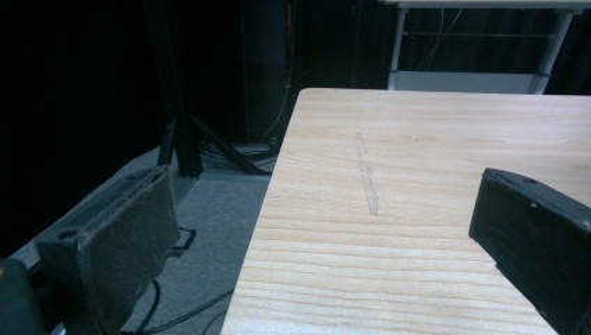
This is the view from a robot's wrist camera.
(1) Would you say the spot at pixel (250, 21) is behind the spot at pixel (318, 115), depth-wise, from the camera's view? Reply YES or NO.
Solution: YES.
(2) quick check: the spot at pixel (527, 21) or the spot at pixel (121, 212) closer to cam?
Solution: The spot at pixel (121, 212).
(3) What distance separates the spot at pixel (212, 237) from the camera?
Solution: 111.1 cm.
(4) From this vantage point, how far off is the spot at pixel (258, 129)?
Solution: 153.7 cm.
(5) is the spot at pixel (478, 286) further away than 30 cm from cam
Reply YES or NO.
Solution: NO.
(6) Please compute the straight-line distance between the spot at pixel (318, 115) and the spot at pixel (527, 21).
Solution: 186.6 cm.
